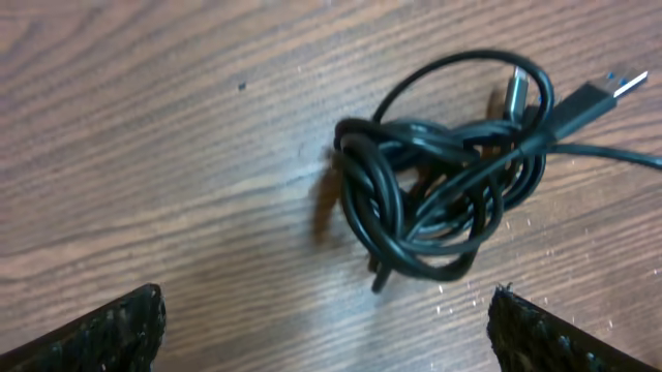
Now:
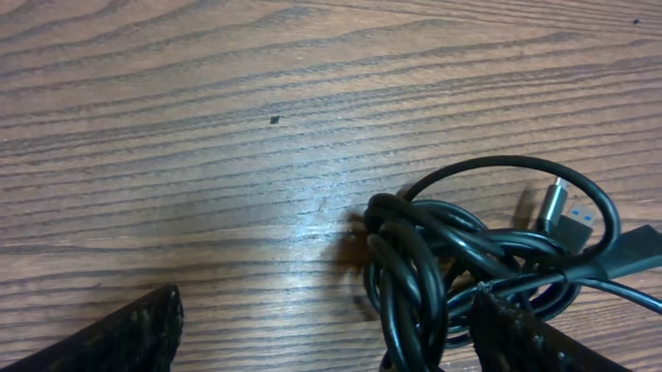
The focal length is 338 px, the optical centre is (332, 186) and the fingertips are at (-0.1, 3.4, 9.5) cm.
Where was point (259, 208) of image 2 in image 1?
[246, 164]
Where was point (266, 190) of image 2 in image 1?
[249, 148]
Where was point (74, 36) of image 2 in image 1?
[59, 60]
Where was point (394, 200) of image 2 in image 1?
[357, 121]
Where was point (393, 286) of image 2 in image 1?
[351, 187]
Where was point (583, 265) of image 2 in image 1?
[533, 134]
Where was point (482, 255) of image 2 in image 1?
[440, 149]
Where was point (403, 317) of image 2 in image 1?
[362, 209]
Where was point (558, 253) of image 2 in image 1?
[511, 132]
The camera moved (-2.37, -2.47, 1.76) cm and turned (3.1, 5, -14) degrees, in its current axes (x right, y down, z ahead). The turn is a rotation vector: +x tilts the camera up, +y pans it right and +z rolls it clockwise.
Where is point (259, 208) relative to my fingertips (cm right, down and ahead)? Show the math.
In image 1: (246, 164)
Lens distortion: small
With the camera's turn undone = (246, 164) rotated by (-3.1, -5, 14) degrees = (220, 158)
Shift in y = 158 - 208 = -50 px
Pixels from centre = 158 - 186 = -28 px
Depth = (focal length * move down - pixels from centre * move ahead) / shift = (338 * (-2.47) - (-28) * 1.76) / (-50) = (-834.86 - (-49.28)) / (-50) = -785.58 / (-50) = 15.7 cm
Right of the camera = (x - centre x) * depth / focal length = (259 - 332) * 15.7 / 338 = -3.4 cm
Down from the camera = (y - centre y) * depth / focal length = (208 - 186) * 15.7 / 338 = 1.0 cm
From the fingertips = (right, down, depth) - fingertips = (-3.4, 1.0, 15.7) - (-0.1, 3.4, 9.5) = (-3.3, -2.4, 6.2) cm
If I closed now, would that point be between the fingertips? no
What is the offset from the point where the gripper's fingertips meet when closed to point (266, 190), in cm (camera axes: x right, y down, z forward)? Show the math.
In image 1: (249, 148)
Lens distortion: small
With the camera's turn undone = (249, 148) rotated by (-3.1, -5, 14) degrees = (228, 143)
Shift in y = 143 - 190 = -47 px
Pixels from centre = 143 - 186 = -43 px
Depth = (focal length * move down - pixels from centre * move ahead) / shift = (338 * (-2.47) - (-43) * 1.76) / (-47) = (-834.86 - (-75.68)) / (-47) = -759.18 / (-47) = 16.2 cm
Right of the camera = (x - centre x) * depth / focal length = (266 - 332) * 16.2 / 338 = -3.2 cm
Down from the camera = (y - centre y) * depth / focal length = (190 - 186) * 16.2 / 338 = 0.2 cm
From the fingertips = (right, down, depth) - fingertips = (-3.2, 0.2, 16.2) - (-0.1, 3.4, 9.5) = (-3.1, -3.2, 6.7) cm
If I closed now, would that point be between the fingertips? no
